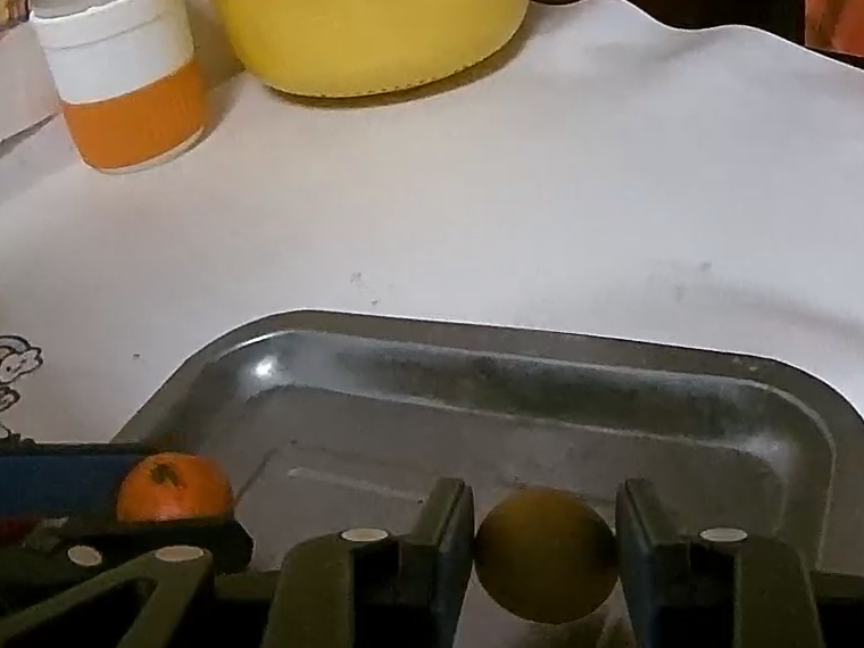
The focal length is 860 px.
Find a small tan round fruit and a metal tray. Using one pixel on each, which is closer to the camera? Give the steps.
Small tan round fruit: pixel (543, 553), depth ≈ 12.6 cm
Metal tray: pixel (335, 418), depth ≈ 24.2 cm
Compare the depths: 12.6 < 24.2
Answer: small tan round fruit
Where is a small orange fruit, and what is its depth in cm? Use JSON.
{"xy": [171, 486], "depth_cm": 17.8}
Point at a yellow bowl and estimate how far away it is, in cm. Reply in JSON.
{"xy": [410, 3], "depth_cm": 38.2}
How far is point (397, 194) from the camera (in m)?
0.353
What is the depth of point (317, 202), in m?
0.356
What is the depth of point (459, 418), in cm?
23.7
